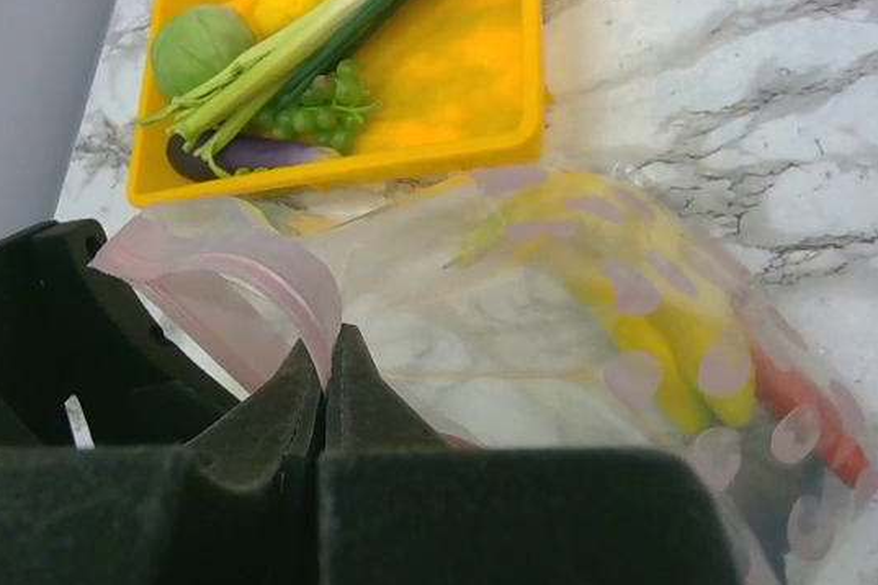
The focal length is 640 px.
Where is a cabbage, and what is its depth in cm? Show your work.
Location: (210, 35)
Edge pixels: (154, 73), (240, 16)
Apparent size = sqrt((240 - 154)^2 + (73 - 16)^2) = 103 px
Real size: about 9.0 cm
Distance from the camera = focal length * real size / apparent size = 640 * 9.0 / 103 = 55.9 cm
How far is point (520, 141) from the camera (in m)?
0.391
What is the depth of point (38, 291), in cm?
17.6
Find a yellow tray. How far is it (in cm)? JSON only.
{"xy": [452, 67], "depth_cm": 49.8}
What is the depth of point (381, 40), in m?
0.537
